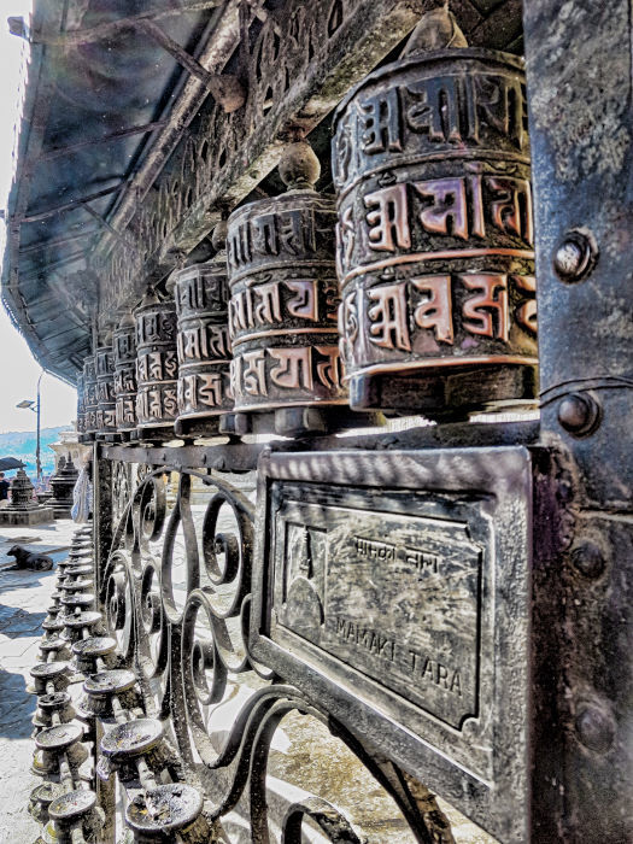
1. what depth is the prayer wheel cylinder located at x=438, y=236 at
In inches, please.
17.8 in
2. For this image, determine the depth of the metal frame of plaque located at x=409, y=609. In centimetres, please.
46.4 cm
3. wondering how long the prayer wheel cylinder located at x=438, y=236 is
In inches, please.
9.2 in
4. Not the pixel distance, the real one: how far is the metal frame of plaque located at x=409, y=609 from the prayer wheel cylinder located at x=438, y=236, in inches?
9.5 in
